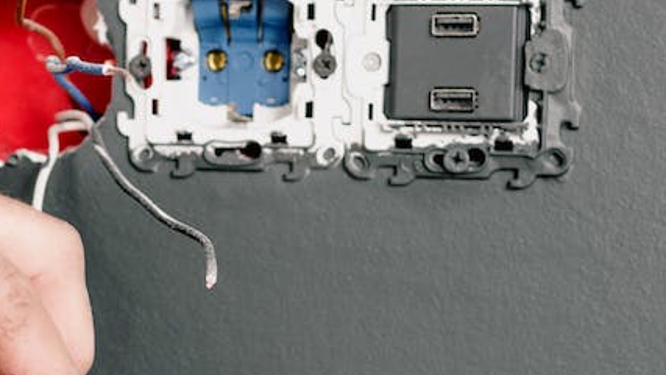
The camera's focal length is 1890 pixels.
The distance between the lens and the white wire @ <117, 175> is 24.9 inches.
